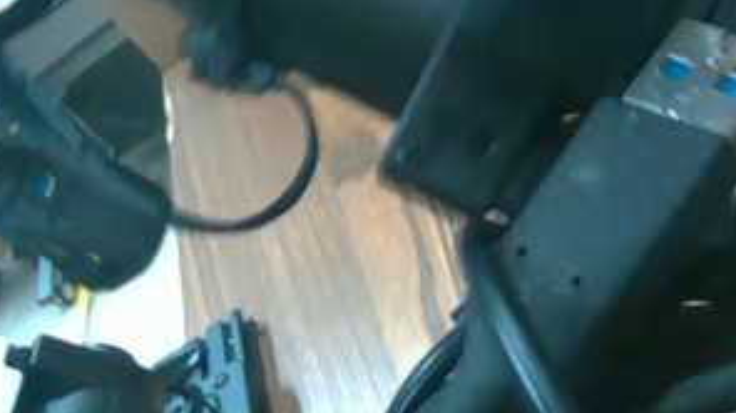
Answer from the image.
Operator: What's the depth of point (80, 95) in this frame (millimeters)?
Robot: 2371 mm
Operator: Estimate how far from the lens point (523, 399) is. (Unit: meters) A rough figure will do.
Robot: 0.08 m
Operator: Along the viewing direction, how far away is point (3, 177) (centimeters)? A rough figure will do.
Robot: 231 cm
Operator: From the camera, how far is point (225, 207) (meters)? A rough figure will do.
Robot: 0.64 m
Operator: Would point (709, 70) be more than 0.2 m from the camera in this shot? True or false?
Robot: false
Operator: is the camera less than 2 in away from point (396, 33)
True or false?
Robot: false
